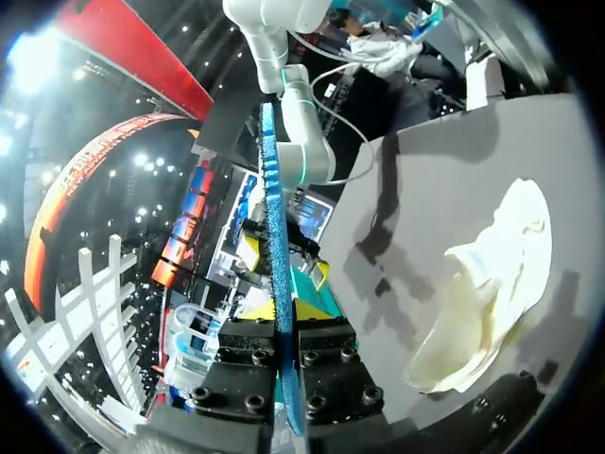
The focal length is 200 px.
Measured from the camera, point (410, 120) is 1635 millimeters away.
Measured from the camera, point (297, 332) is 80 millimeters away.
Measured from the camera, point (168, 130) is 3869 millimeters away.
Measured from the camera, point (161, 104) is 3173 millimeters away.
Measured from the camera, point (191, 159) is 5335 millimeters away.
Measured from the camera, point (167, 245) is 5519 millimeters away.
